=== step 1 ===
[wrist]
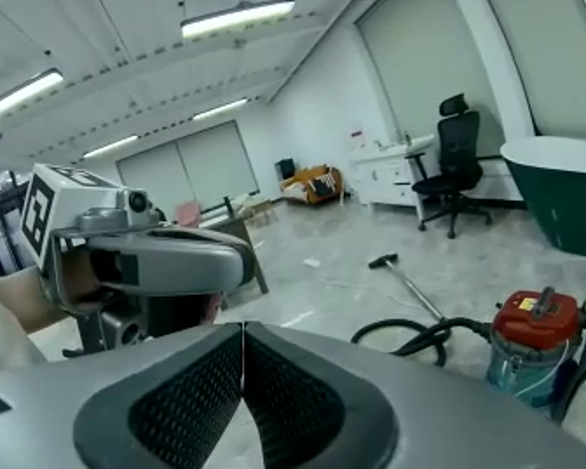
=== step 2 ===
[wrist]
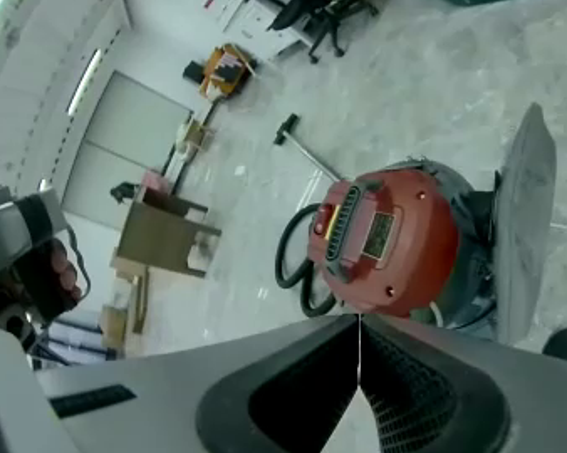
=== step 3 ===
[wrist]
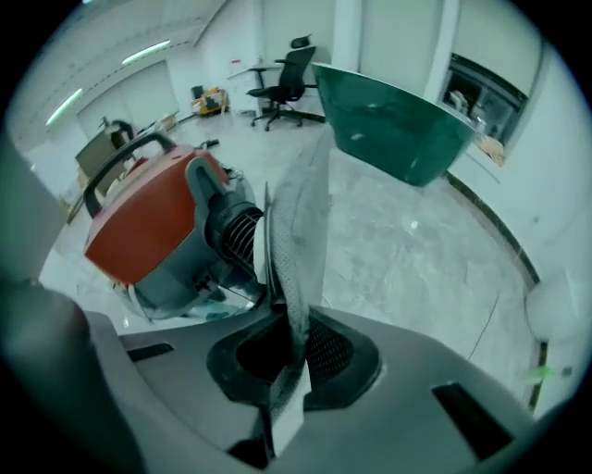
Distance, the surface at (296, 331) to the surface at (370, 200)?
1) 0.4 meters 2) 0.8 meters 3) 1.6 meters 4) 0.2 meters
2) 0.8 meters
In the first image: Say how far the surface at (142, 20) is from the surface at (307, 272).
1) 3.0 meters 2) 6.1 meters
1) 3.0 meters
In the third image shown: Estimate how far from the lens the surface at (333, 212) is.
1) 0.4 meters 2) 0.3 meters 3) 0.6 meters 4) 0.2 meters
3) 0.6 meters
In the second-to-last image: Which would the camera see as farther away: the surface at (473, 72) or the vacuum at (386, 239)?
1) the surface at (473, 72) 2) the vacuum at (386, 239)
1) the surface at (473, 72)
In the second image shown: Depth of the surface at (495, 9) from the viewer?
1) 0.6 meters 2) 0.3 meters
1) 0.6 meters
